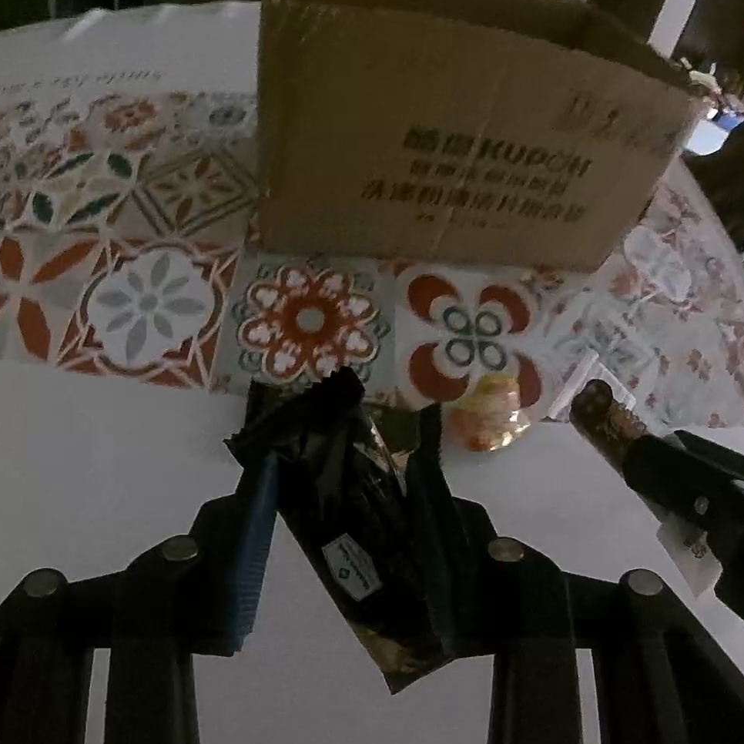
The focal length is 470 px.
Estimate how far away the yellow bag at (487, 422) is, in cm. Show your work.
Real size ≈ 3.3 cm
Opposite edges: (476, 384), (496, 450)
Size in the image = √((496 − 476)² + (450 − 384)²) = 69 px
Distance = focal length × real size ÷ size in the image = 470 × 3.3 ÷ 69 = 22.5 cm
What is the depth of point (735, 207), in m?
0.499
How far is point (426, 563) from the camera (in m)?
0.089
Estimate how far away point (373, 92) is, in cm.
18.0
